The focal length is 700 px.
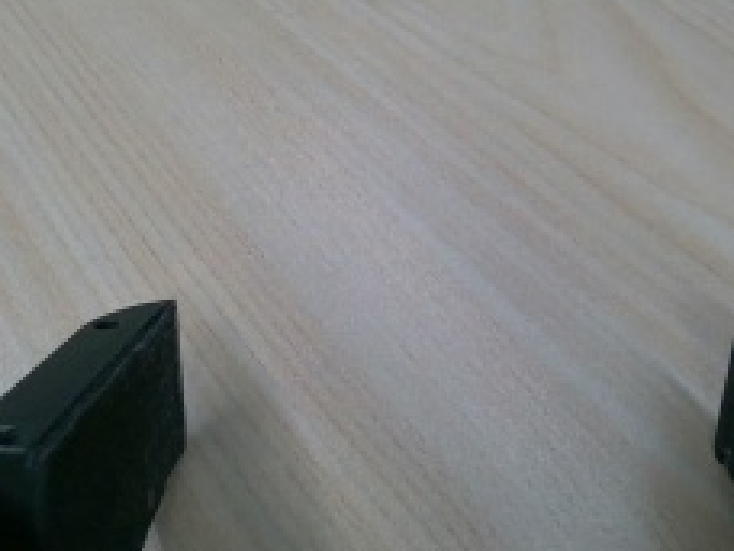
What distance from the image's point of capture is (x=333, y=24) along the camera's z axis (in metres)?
0.149

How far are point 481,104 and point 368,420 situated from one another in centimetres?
6.7

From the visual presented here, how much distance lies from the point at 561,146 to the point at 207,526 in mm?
91

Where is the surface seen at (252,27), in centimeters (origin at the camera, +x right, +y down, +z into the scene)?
(-2.4, -5.2, 14.9)

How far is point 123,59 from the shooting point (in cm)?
14.5

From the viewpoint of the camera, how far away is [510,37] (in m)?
0.147

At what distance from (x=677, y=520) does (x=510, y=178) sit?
0.063 metres

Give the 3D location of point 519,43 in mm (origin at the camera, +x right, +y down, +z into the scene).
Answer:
(32, -48, 145)

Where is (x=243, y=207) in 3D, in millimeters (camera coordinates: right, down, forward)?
(-22, -12, 126)

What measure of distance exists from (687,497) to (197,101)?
0.364 feet

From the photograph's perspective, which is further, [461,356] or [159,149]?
[159,149]

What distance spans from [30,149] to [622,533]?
0.122 metres

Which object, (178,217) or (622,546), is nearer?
(622,546)

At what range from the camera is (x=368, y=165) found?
130 mm

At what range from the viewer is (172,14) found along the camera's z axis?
5.97 inches

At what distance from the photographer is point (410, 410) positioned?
0.107 meters

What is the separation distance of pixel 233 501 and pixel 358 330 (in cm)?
3.2

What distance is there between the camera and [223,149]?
13.3 centimetres

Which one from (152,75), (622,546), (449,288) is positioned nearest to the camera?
(622,546)

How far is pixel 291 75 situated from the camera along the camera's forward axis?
142 mm

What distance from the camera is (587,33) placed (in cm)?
14.6

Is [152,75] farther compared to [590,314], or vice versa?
[152,75]

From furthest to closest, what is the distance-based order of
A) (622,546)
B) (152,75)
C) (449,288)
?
(152,75)
(449,288)
(622,546)
